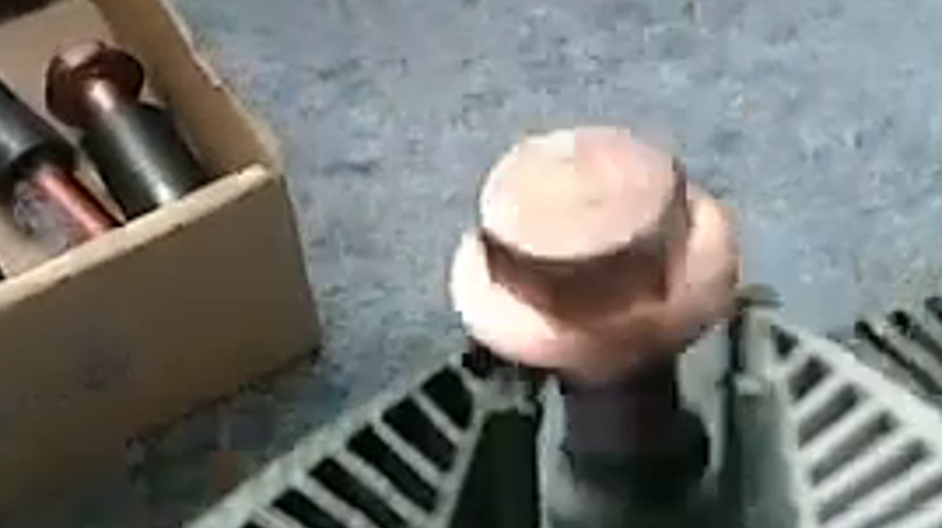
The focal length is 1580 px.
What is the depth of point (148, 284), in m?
0.25
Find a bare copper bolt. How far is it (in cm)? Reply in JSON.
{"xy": [597, 264], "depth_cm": 11.4}
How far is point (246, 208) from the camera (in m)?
0.26
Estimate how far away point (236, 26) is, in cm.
35.9
